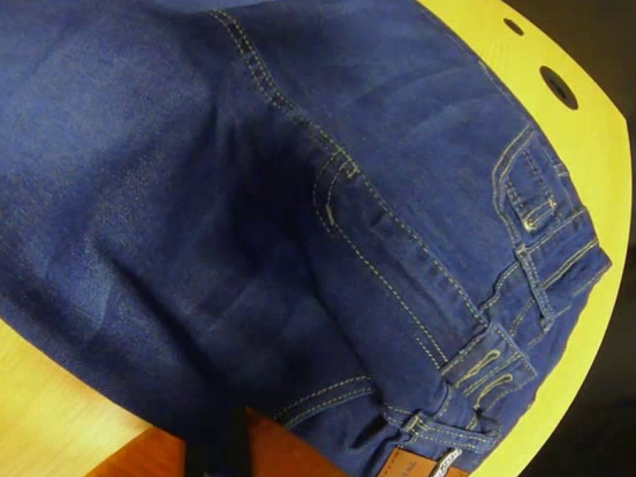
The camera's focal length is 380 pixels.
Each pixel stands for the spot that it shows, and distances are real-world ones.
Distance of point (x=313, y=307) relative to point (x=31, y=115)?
I'd say 14.9 centimetres.
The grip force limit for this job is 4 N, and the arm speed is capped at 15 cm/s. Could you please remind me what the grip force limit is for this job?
It is 4 N.
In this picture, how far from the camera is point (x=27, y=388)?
Point (x=27, y=388) sits about 9.9 centimetres away.
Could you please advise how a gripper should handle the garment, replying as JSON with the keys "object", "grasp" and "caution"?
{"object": "garment", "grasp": "pinch a thick folded edge firmly and lift slowly", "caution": "avoid pulling on small loops or snagging the stitching"}
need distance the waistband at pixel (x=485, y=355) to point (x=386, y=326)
Close to 6.2 centimetres.
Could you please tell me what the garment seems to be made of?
It seems to be made of denim.
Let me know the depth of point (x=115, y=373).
10.8 centimetres or so.
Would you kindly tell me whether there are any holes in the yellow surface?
Yes, there are dark oval holes in the yellow surface near the top right.
